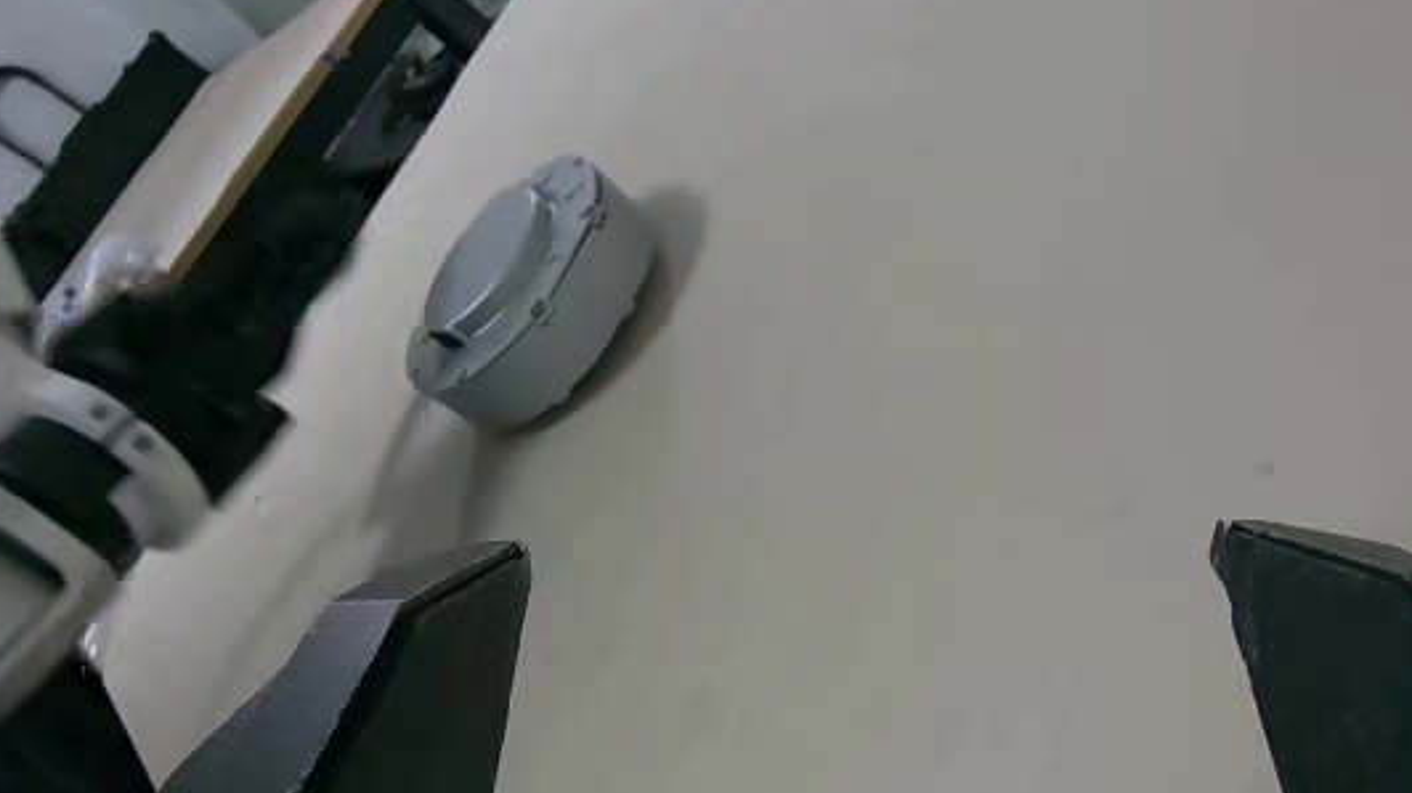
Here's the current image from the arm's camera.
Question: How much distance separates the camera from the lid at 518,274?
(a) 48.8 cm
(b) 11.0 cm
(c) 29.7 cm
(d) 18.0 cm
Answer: c

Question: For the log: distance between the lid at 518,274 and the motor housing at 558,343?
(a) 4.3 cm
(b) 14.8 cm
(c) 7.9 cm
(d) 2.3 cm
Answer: d

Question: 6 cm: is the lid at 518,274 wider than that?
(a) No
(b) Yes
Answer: b

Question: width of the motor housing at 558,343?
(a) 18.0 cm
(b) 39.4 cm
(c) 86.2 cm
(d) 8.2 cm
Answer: d

